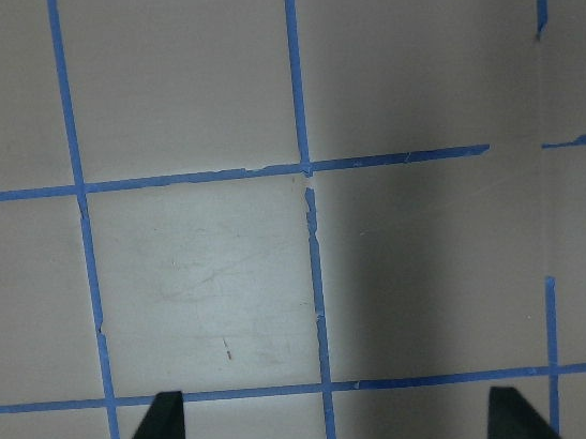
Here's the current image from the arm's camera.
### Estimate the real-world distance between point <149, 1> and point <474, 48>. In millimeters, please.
328

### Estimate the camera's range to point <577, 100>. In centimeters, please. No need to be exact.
49

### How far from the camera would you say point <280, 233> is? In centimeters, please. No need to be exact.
52

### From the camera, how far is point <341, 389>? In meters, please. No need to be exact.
0.54

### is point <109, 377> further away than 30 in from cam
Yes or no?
no

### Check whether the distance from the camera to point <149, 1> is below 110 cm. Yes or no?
yes

